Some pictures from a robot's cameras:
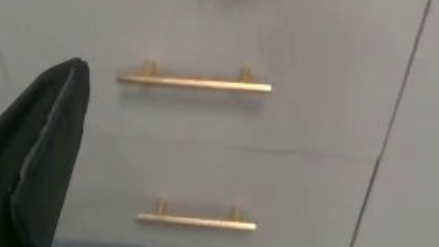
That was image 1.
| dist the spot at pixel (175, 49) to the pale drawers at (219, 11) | 6.2 centimeters. |
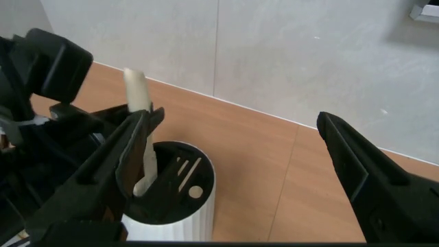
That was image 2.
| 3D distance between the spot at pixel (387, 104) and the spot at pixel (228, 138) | 41.5 centimeters. |
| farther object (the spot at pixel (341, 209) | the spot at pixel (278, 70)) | The spot at pixel (278, 70). |
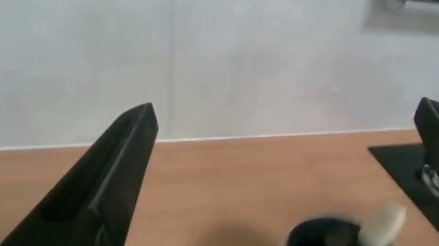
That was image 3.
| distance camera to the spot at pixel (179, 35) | 66.0 centimeters. |
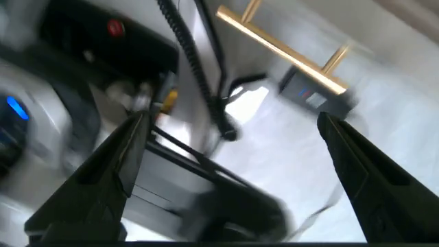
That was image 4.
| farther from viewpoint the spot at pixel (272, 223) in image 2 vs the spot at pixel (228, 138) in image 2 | The spot at pixel (228, 138) in image 2. |
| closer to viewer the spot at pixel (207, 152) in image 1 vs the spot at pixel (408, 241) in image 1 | The spot at pixel (207, 152) in image 1. |
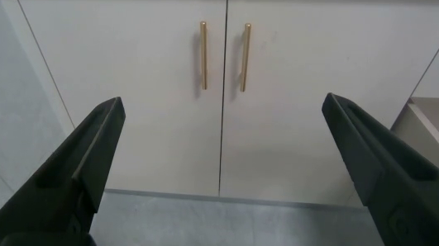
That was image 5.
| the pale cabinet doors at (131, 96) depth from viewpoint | 60.5 centimeters. |
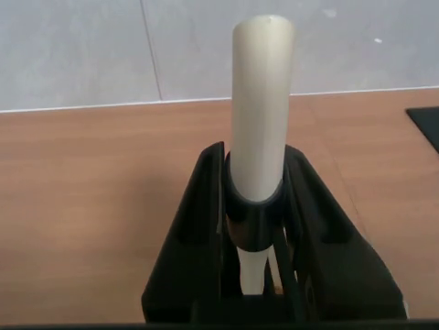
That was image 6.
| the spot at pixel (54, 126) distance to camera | 54.1 centimeters. |
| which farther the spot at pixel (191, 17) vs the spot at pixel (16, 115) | The spot at pixel (16, 115). |
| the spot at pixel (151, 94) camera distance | 59.3 centimeters. |
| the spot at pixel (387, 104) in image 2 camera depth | 55.8 centimeters. |
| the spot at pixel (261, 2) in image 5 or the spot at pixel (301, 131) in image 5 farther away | The spot at pixel (301, 131) in image 5. |
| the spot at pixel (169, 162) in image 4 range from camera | 30.8 centimeters. |
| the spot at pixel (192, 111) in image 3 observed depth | 77.0 centimeters. |
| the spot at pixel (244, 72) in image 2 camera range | 66.7 centimeters. |
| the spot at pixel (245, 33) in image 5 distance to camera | 47.5 centimeters. |
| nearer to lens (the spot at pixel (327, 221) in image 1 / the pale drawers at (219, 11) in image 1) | The pale drawers at (219, 11) in image 1. |
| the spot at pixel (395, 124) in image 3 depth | 96.4 centimeters. |
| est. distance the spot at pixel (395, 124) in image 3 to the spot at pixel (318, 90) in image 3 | 32.2 centimeters. |
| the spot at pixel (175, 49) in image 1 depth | 49.4 centimeters. |
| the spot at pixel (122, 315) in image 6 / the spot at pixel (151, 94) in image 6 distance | 40.9 centimeters. |
